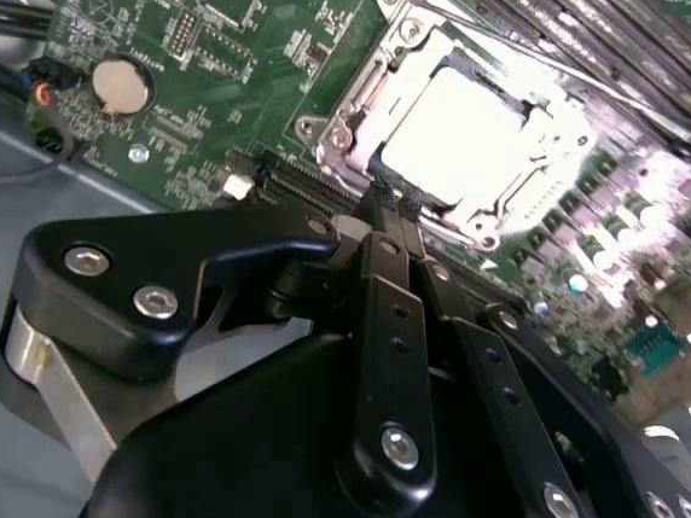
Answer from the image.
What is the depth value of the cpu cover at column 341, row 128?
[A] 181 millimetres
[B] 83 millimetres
A
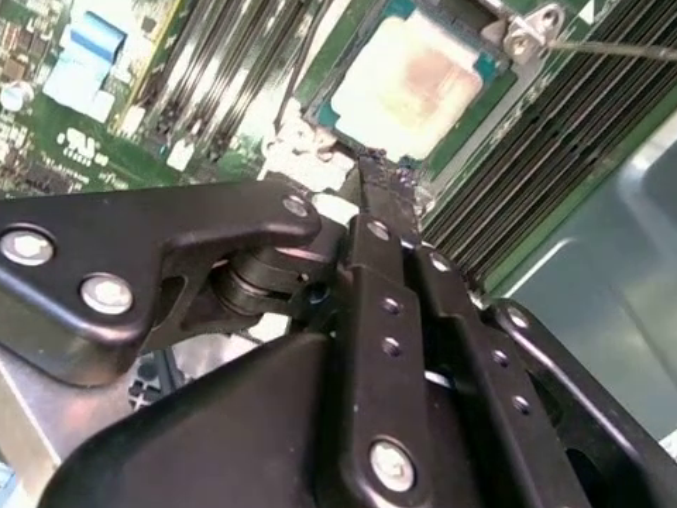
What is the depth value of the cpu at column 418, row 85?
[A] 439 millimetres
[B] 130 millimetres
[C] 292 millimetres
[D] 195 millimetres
D
